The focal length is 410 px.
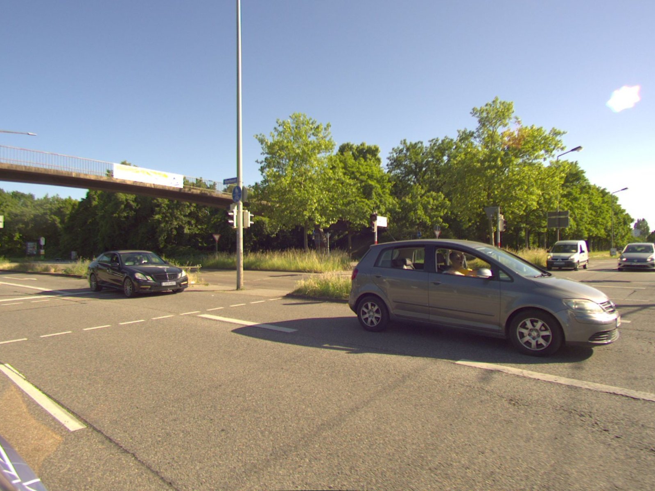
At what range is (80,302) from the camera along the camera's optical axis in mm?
12148

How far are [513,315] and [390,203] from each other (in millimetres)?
37732

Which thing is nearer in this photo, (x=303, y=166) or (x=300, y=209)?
(x=303, y=166)

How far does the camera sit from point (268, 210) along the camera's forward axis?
3049 cm

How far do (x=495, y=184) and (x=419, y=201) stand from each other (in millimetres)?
16480

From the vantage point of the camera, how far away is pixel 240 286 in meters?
16.9

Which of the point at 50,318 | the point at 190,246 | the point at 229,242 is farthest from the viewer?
the point at 190,246

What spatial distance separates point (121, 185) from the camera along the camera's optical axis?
26419 mm

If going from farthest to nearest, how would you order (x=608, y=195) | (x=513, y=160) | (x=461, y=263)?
(x=608, y=195), (x=513, y=160), (x=461, y=263)

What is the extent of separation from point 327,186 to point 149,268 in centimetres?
1589

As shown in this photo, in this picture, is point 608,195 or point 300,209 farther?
point 608,195

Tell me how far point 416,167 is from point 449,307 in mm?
45773

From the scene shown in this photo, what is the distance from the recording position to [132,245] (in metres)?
56.2

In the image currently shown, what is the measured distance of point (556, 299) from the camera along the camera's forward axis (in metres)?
5.53

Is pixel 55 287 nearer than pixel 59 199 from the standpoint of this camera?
Yes

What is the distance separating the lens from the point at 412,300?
6.54 meters

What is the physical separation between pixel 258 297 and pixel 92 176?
18.3m

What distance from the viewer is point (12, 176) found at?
2274cm

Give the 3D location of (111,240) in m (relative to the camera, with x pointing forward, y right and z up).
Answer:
(57.17, -30.42, 0.69)

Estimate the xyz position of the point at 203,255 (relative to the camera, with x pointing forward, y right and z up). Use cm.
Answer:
(4998, -1524, -122)

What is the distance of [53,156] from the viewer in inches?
914

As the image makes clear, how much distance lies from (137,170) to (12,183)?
689 cm

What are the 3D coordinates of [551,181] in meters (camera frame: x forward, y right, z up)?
(30.82, 16.77, 4.70)
